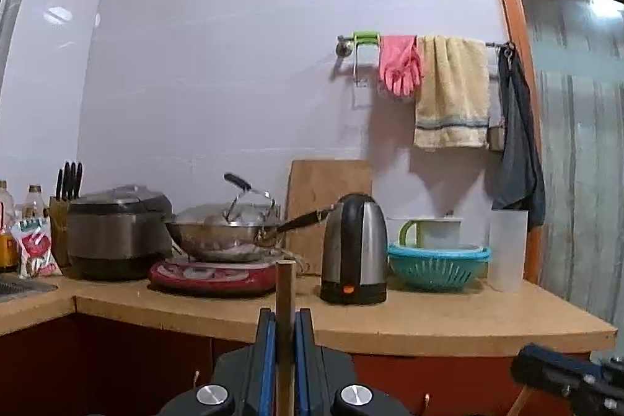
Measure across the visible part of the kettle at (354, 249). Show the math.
Actual size ≈ 13.6 cm
Edges: (323, 248), (386, 250)
Size in pixels = sqrt((386 - 323)^2 + (250 - 248)^2) = 63 px
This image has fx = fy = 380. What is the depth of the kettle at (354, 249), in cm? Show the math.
Depth = focal length * actual size / size in pixels = 380 * 13.6 / 63 = 82.0 cm
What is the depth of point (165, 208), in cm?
104.8
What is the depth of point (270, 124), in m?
1.231
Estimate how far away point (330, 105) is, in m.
1.181
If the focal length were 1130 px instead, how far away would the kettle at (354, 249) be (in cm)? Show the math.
Depth = focal length * actual size / size in pixels = 1130 * 13.6 / 63 = 243.9 cm
